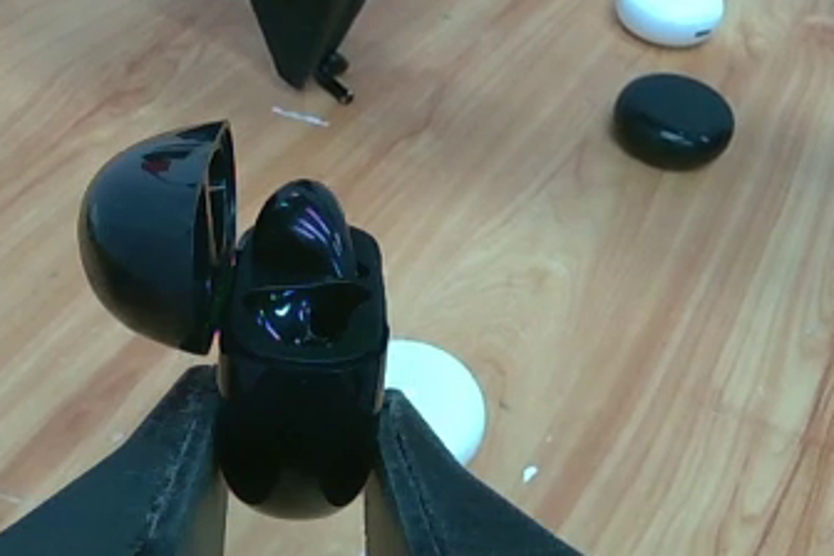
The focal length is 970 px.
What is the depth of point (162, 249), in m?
0.109
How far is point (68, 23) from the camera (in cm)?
45.5
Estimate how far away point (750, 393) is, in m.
0.327
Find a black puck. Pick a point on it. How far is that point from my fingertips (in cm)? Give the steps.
Where the fingertips would meet: pixel (295, 400), depth ≈ 14.9 cm
Black puck: pixel (673, 122), depth ≈ 39.4 cm
Ahead = object depth - fingertip depth = 39.4 - 14.9 = 24.5 cm
Right of the fingertips ≈ 15.3 cm
Down from the fingertips ≈ -8.2 cm
Total distance = √(ahead² + right² + down²) = √(24.5² + 15.3² + (-8.2)²) = 30.0 cm
